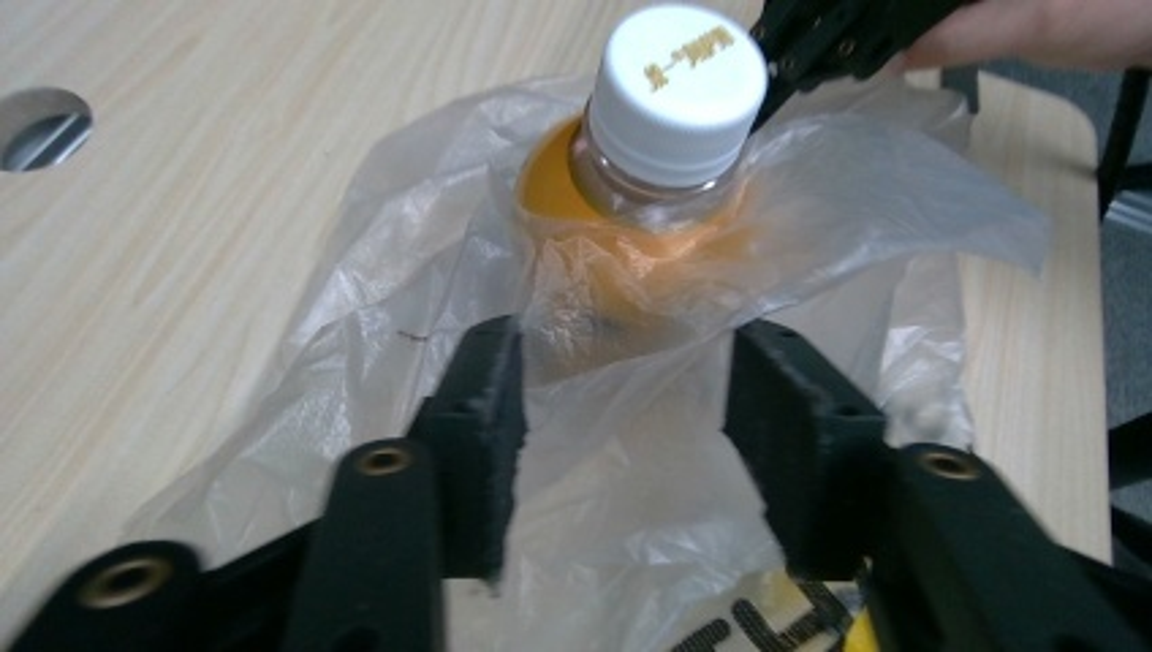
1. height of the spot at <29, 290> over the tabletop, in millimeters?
0 millimetres
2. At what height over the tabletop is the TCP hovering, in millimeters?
134 millimetres
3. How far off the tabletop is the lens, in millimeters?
240 millimetres
